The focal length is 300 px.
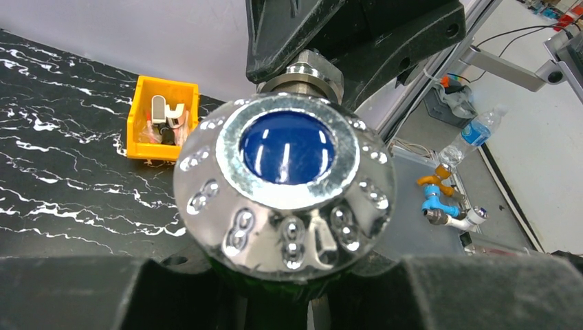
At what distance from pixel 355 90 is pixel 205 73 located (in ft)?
2.197

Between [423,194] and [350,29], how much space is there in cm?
72.3

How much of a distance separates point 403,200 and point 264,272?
2.502 ft

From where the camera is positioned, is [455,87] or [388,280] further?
[455,87]

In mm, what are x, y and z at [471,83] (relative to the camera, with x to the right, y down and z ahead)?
(1896, -863, 3009)

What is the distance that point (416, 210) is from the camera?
2.393ft

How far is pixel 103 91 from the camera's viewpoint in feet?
2.134

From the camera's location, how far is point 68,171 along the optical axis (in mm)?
509

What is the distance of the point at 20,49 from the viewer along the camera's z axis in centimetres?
65.1

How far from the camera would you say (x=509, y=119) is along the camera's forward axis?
249.4cm

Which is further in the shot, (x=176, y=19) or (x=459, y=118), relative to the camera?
(x=459, y=118)

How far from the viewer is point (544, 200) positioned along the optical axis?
2073 millimetres

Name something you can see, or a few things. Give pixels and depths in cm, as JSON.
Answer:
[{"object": "orange tray", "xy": [162, 118], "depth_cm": 61.5}]

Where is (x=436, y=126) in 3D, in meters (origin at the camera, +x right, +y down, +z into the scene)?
(1.350, -0.369, 2.656)

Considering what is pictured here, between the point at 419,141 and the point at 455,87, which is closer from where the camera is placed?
the point at 419,141

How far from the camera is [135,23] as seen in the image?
2.205 ft

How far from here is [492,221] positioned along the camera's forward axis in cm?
206.3

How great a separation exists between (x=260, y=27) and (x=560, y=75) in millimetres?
782
